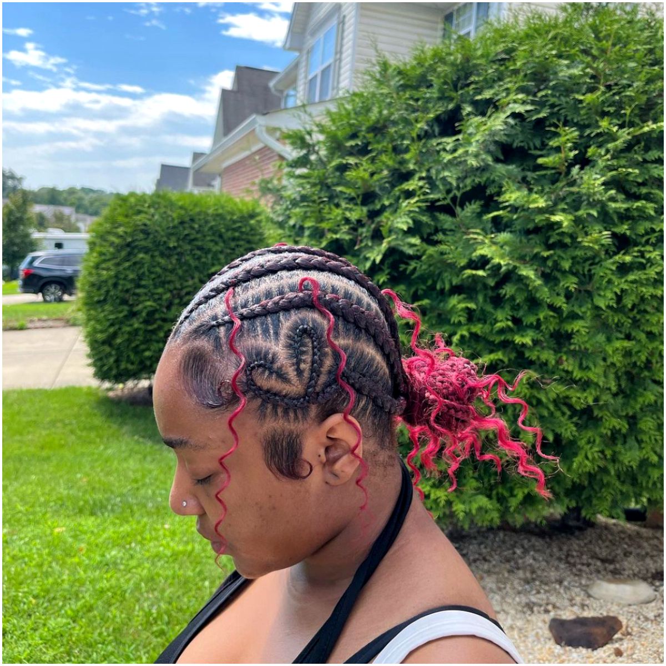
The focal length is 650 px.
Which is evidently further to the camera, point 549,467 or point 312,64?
point 312,64

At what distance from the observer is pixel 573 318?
10.7 ft

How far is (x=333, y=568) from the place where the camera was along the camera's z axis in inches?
54.2

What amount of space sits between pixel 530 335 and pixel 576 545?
1899 millimetres

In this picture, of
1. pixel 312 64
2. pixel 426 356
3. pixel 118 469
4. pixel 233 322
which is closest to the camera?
pixel 233 322

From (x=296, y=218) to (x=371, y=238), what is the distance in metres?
0.57

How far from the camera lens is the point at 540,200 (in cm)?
316

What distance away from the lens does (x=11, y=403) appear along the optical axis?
8.65m

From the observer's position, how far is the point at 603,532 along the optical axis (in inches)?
178

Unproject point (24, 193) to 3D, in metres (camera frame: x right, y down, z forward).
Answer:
(-17.65, -7.95, 37.12)

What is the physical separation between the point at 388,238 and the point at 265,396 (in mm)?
2359

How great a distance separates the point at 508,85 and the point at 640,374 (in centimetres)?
166

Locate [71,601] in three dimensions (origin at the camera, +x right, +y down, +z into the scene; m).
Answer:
(-1.46, 1.50, 3.63)

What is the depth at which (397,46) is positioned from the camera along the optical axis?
42.0 feet

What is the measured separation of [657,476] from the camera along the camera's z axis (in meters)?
3.45

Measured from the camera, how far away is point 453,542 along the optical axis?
439 cm

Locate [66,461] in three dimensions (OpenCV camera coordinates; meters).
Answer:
(-2.57, 1.24, 6.26)

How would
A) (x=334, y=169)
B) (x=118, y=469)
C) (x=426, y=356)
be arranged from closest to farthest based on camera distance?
(x=426, y=356)
(x=334, y=169)
(x=118, y=469)

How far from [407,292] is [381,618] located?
2.46 meters

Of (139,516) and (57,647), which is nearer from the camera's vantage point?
(57,647)

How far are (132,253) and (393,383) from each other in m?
7.10

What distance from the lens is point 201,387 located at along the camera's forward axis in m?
1.22

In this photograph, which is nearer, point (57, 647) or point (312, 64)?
point (57, 647)
